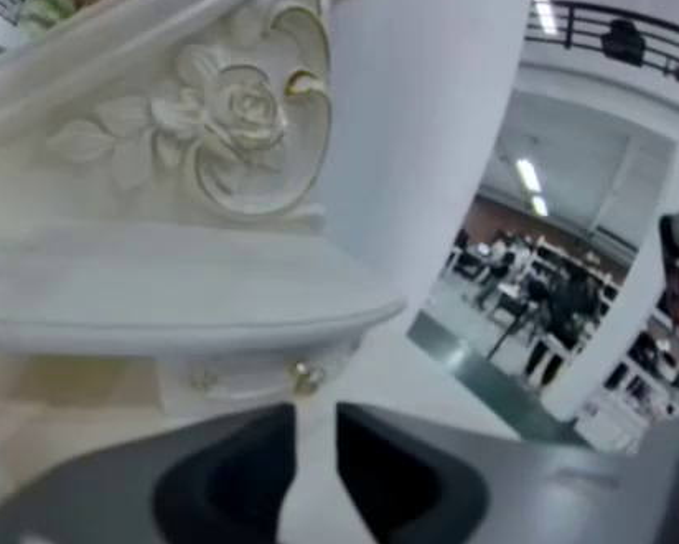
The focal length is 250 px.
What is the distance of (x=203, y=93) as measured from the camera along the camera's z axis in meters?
0.134

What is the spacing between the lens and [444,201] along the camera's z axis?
1.593 feet

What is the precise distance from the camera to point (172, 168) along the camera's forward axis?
14.9cm

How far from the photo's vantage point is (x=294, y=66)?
0.550ft

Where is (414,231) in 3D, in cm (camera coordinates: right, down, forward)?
(14.2, -7.7, 46.4)

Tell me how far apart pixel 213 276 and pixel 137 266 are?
0.141ft

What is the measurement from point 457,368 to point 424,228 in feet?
6.552

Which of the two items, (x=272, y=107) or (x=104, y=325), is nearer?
(x=104, y=325)

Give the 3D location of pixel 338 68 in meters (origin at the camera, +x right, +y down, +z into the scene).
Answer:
(0.004, -0.219, 0.227)

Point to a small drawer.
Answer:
(249,379)

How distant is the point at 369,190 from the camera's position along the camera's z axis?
0.341 metres

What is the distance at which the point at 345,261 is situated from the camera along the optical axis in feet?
0.770

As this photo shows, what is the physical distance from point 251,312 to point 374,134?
0.288 metres

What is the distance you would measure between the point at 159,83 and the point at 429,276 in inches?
23.73

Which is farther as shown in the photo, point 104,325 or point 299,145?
point 299,145

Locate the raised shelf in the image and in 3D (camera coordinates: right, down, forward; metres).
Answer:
(145, 282), at (-0.094, 0.004, 0.100)

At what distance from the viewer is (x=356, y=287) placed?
18.3 cm

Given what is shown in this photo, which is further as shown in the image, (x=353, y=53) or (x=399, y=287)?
(x=399, y=287)

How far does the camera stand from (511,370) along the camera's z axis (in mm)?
2344

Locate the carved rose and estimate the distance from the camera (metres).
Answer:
[236, 117], 0.146 metres
